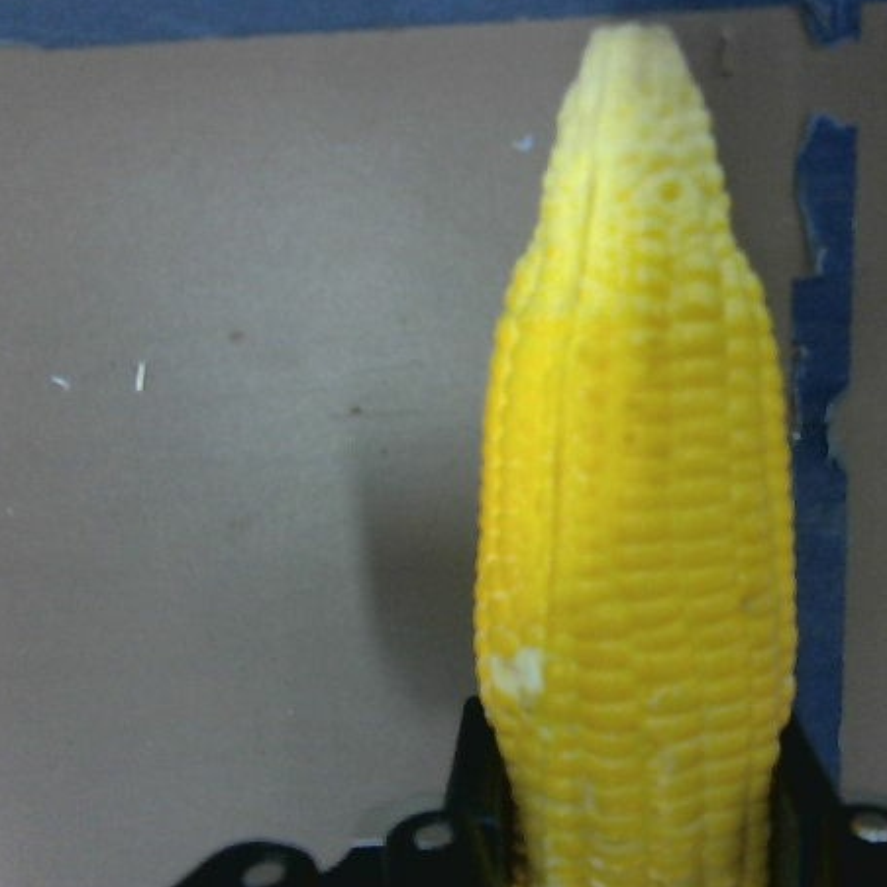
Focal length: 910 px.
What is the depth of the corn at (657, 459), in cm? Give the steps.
Real span ~ 4.0 cm
Edges: (485, 459), (787, 459)
Apparent span = 787 - 485 = 302 px
Distance = focal length * real span / apparent span = 910 * 4.0 / 302 = 12.1 cm
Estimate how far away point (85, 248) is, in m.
0.146
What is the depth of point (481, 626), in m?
0.125
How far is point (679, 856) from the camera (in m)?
0.119
